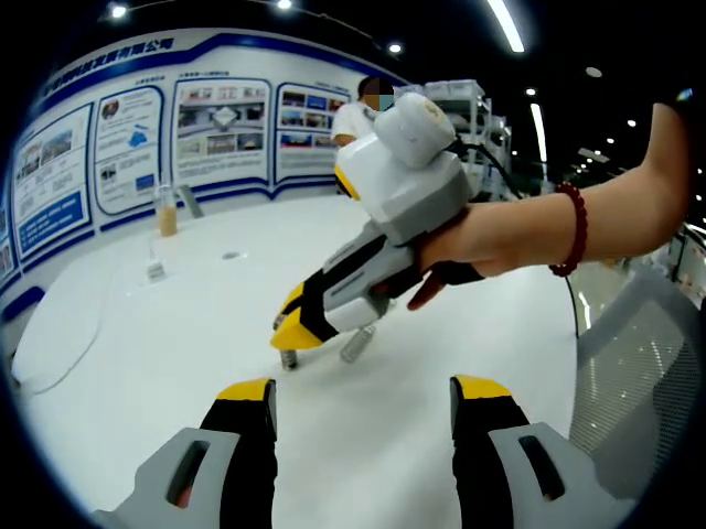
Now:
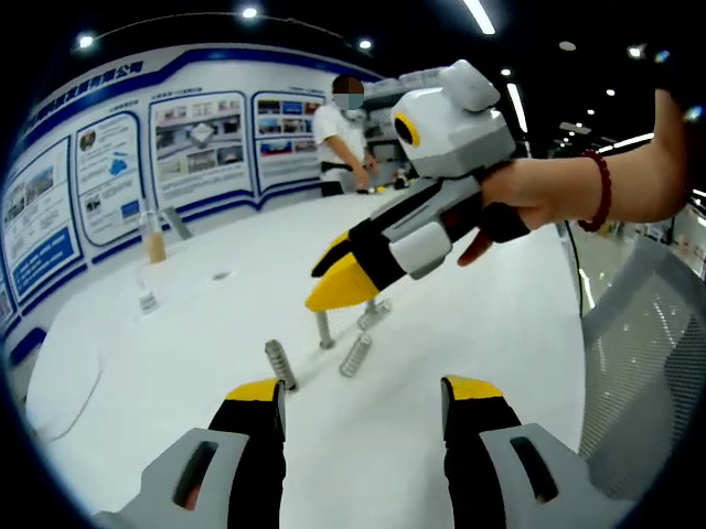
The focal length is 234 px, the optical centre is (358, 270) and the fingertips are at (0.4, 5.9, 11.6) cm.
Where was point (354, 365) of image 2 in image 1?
[355, 352]
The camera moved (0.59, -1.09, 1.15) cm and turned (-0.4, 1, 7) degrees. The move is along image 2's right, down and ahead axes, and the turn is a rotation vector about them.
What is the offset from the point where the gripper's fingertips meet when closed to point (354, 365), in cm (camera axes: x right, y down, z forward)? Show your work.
Same point in image 1: (355, 352)
Lens distortion: too large to triangulate
Depth ~ 21.1 cm
Right of the camera ~ -0.4 cm
Down from the camera ~ 9.2 cm
Offset = (right, down, depth) - fingertips = (-0.4, 9.2, 21.1) - (0.4, 5.9, 11.6) = (-0.8, 3.3, 9.5) cm
If I closed now, would that point be between the fingertips? no
